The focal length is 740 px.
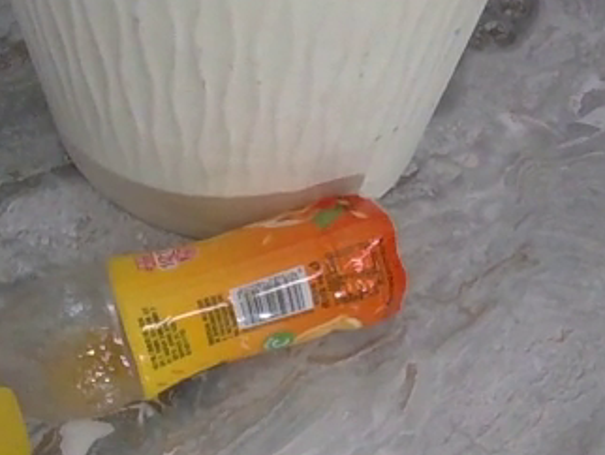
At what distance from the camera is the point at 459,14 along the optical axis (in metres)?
0.28

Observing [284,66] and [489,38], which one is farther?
[489,38]

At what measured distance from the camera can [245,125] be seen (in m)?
0.30

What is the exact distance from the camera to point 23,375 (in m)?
0.31

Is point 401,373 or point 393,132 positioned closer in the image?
point 393,132

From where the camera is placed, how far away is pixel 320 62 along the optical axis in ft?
0.89

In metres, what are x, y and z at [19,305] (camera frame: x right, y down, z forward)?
(-0.116, 0.031, 0.323)

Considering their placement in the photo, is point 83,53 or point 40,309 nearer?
point 83,53

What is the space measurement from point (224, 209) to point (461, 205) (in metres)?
0.14

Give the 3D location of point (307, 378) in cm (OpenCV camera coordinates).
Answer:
(0.3, 7.1, 36.1)

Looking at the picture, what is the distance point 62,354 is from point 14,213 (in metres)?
0.11

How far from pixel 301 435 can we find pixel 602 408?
5.94 inches

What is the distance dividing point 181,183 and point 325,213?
6.8 centimetres

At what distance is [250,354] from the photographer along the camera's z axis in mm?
335

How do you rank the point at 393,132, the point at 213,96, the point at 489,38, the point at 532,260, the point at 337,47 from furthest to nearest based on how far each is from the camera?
the point at 489,38 > the point at 532,260 > the point at 393,132 > the point at 213,96 > the point at 337,47

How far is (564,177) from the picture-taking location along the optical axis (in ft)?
1.45

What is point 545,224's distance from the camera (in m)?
0.42

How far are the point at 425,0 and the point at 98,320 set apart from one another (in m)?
0.18

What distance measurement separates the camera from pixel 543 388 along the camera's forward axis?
0.37 m

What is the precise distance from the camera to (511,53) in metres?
0.50

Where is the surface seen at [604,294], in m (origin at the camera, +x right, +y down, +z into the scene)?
(0.168, 0.038, 0.401)

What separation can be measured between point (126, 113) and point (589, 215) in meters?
0.27

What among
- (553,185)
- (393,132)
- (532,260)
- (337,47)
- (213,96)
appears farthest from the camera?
(553,185)
